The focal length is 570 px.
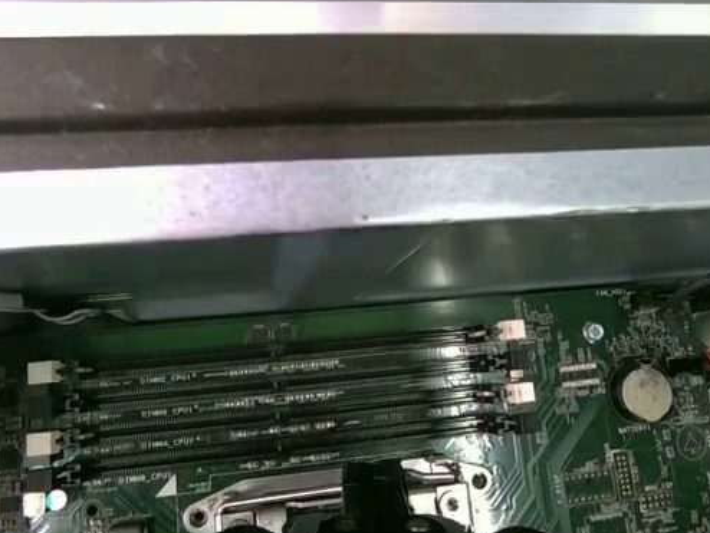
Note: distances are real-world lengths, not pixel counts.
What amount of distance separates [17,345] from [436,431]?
0.142 m

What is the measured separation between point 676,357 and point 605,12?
6.28 inches

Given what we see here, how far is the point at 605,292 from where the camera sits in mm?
220

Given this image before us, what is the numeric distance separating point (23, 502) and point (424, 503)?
0.127m

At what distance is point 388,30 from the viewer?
9.61 inches

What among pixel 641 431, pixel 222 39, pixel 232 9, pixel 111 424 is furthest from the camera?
pixel 232 9

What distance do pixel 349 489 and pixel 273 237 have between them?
0.095 m

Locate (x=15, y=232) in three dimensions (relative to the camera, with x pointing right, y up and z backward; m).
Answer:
(-0.028, 0.003, -0.045)

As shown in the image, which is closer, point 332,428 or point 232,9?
point 332,428

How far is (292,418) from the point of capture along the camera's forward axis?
190 mm

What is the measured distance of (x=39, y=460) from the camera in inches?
6.50

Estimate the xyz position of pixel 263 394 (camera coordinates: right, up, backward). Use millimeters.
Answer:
(-31, -43, -190)

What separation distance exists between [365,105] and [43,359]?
0.171 m

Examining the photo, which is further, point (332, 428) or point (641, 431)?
point (641, 431)

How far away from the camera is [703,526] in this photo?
210 mm

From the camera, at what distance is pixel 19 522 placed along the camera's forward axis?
6.75 inches

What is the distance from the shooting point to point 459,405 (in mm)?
199

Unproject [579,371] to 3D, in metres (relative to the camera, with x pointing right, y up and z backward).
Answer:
(0.083, -0.039, -0.213)

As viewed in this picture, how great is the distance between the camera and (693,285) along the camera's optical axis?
21.3 cm

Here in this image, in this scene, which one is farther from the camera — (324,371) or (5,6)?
(5,6)

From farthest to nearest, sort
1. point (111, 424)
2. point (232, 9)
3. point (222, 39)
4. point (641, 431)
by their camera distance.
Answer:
1. point (232, 9)
2. point (641, 431)
3. point (111, 424)
4. point (222, 39)

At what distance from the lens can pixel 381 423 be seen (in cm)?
19.5

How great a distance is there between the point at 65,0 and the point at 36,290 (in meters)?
0.141
